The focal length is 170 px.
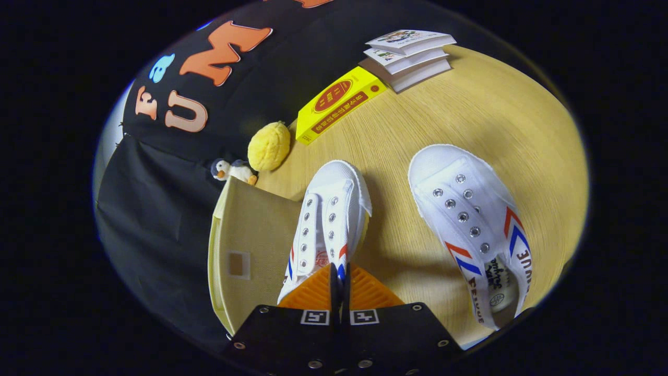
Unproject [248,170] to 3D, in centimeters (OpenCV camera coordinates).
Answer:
(-39.5, -11.8, 65.7)

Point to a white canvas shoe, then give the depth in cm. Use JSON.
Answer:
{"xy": [329, 219], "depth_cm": 16.2}

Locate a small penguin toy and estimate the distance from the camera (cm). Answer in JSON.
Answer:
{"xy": [232, 170], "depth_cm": 62.2}

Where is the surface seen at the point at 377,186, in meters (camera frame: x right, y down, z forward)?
(0.055, -0.013, 0.251)

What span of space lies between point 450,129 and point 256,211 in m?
0.300

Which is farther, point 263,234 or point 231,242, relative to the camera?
point 263,234

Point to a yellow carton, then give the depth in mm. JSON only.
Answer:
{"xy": [339, 104], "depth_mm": 345}

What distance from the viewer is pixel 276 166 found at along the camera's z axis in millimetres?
523

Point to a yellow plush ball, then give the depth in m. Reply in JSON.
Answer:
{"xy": [269, 146], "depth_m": 0.452}

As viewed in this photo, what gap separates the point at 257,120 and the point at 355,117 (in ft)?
1.926

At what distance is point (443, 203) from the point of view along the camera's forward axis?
137mm

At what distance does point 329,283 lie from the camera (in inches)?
4.24

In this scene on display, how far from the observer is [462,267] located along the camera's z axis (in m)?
0.104

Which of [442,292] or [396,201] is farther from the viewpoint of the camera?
[396,201]

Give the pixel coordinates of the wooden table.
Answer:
[501,120]

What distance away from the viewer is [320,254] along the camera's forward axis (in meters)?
0.153

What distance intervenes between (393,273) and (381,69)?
454mm

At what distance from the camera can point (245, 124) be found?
27.27 inches

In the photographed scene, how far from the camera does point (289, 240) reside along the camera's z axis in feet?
0.745

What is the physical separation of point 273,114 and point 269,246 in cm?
71.8

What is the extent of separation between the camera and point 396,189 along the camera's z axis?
22.6 centimetres

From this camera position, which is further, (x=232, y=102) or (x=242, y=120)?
(x=242, y=120)

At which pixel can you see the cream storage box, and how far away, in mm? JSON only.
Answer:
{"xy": [250, 245], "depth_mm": 179}
